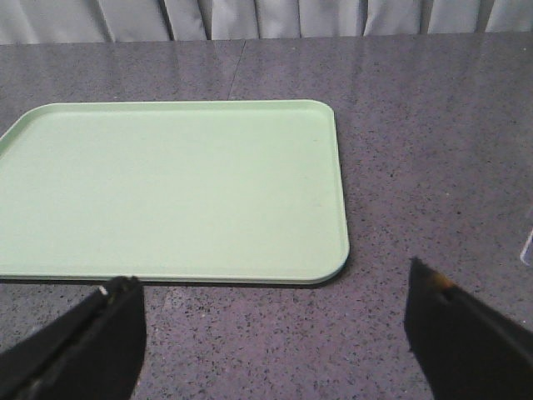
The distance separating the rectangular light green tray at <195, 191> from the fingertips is eleven inches.
